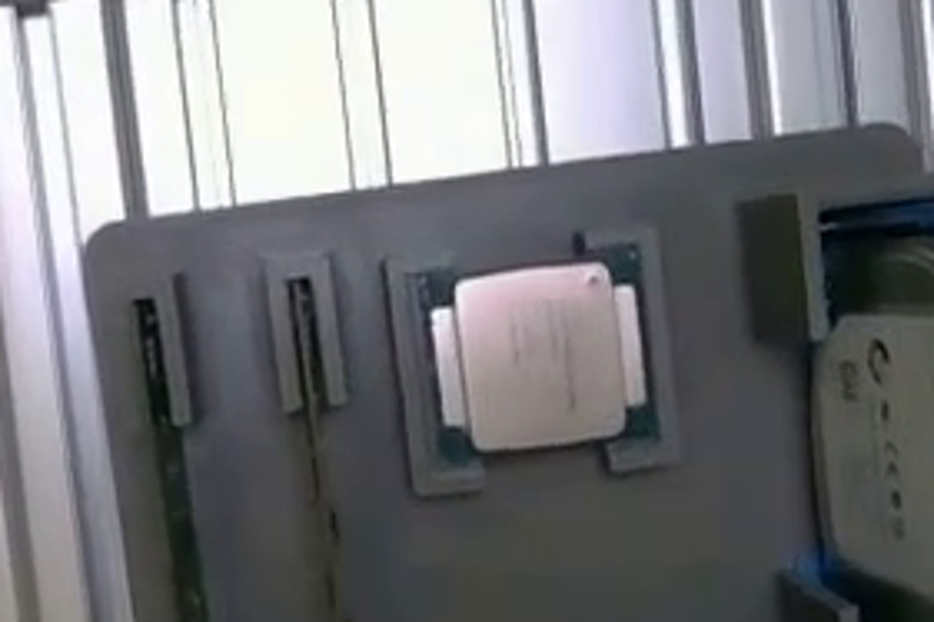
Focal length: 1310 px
In this image, is the square silver processor at (536,344) narrower than 3 cm? (Y/N)
N
What's the depth to the square silver processor at (536,344)? Tell me briefly.
Roughly 30.9 cm.
